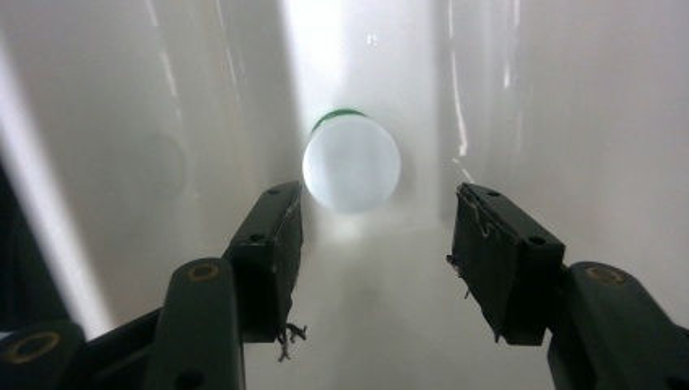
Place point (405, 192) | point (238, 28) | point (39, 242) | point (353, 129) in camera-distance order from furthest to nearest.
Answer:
point (39, 242)
point (405, 192)
point (238, 28)
point (353, 129)

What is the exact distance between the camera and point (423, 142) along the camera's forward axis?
0.659 feet

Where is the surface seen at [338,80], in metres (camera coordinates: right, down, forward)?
(-0.003, -0.061, 0.189)

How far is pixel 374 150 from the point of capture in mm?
148

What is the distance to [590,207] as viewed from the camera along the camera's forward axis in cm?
21.9

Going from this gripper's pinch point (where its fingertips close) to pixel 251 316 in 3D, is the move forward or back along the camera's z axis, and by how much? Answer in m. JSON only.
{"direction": "back", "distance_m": 0.034}

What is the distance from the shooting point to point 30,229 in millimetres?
243

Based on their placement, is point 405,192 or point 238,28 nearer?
point 238,28

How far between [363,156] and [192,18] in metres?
0.11

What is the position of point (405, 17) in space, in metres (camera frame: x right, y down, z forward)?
(0.032, -0.091, 0.181)

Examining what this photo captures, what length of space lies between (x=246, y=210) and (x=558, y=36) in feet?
0.65

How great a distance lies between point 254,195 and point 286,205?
119mm

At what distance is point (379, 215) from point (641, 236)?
0.17 metres

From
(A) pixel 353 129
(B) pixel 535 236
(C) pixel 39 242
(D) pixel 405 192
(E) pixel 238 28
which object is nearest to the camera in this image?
(B) pixel 535 236

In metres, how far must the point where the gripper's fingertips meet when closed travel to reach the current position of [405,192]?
0.10

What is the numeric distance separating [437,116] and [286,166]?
0.294 ft

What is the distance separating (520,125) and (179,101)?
0.19 metres

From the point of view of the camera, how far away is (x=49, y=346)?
5.4cm

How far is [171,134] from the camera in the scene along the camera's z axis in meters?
0.19

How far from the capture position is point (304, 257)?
220 millimetres

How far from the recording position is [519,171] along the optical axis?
209 mm

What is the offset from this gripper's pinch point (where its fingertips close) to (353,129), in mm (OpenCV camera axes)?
(-5, -34, 34)

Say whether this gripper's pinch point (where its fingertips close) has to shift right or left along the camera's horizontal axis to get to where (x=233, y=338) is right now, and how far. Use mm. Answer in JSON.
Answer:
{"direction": "left", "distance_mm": 26}

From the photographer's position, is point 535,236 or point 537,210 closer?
point 535,236

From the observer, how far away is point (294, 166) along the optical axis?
0.20 metres

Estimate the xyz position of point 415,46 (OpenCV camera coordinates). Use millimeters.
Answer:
(37, -78, 185)
